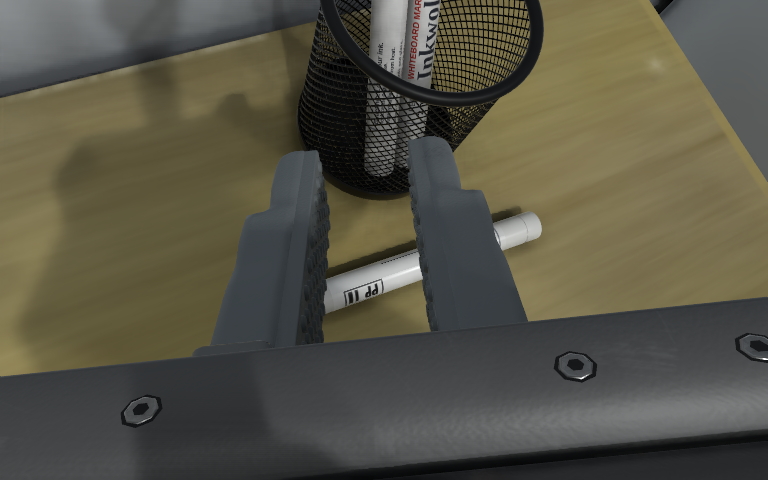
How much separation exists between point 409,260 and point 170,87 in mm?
141

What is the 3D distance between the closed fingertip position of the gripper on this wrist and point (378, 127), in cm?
12.1

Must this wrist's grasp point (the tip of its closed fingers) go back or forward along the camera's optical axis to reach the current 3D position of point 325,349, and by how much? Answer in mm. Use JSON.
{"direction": "back", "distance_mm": 85}

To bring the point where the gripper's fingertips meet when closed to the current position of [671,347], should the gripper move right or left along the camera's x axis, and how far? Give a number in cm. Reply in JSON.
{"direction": "right", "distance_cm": 3.8}

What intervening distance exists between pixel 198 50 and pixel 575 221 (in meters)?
0.213

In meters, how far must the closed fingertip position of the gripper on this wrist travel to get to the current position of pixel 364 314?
0.131

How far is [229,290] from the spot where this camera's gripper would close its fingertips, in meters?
0.062

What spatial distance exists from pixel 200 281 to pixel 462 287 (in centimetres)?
19.0

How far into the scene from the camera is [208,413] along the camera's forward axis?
71 millimetres

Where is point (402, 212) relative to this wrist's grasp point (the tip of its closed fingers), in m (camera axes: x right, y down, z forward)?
(0.014, 0.003, 0.143)

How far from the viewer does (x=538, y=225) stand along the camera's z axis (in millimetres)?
308

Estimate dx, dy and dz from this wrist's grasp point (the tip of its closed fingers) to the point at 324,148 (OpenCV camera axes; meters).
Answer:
(-0.022, -0.025, 0.117)

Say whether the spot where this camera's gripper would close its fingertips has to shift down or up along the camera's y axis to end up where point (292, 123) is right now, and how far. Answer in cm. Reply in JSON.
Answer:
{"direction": "up", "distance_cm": 4.1}

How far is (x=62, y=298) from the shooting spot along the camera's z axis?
254 millimetres

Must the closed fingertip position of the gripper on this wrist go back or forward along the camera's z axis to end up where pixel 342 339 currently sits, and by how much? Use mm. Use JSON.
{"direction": "forward", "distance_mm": 115}

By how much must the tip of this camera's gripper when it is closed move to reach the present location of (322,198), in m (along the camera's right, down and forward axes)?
(-0.010, 0.006, -0.013)

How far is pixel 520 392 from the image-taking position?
69 millimetres

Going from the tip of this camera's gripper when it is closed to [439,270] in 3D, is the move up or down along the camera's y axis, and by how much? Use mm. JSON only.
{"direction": "down", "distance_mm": 22}

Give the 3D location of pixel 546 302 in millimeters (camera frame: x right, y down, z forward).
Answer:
(81, 31, 310)

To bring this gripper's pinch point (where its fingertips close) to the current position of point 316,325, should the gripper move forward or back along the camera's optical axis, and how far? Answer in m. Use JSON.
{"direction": "back", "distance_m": 0.045}
